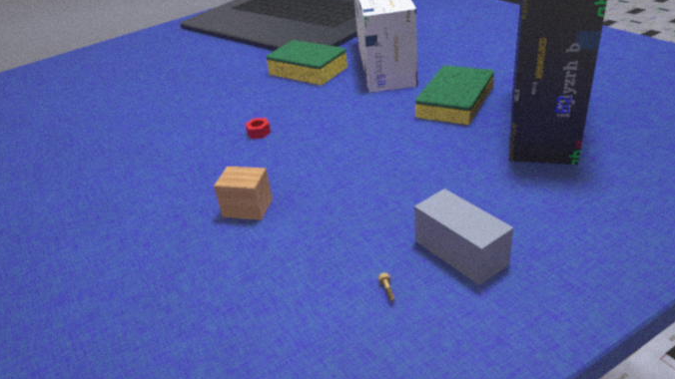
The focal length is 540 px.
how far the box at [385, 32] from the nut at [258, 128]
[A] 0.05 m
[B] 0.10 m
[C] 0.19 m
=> [C]
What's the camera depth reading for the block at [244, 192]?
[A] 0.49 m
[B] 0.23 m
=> [A]
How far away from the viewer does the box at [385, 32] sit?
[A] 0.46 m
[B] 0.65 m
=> [B]
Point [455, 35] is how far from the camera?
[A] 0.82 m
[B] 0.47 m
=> [A]
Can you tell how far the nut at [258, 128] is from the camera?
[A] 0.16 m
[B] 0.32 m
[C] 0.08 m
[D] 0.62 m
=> [D]
